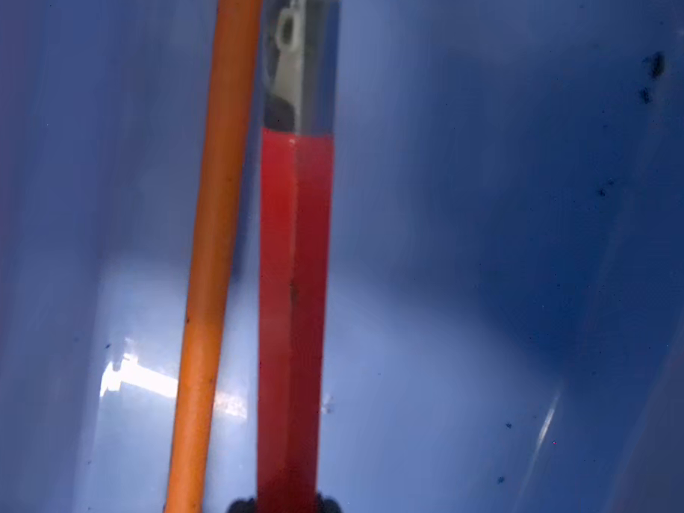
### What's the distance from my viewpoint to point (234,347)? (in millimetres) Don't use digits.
one hundred thirty-seven millimetres

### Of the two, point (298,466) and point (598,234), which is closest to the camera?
point (298,466)

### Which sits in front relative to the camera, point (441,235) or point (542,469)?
point (441,235)

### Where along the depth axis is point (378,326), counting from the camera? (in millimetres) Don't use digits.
one hundred forty-six millimetres

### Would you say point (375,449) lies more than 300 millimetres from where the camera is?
no

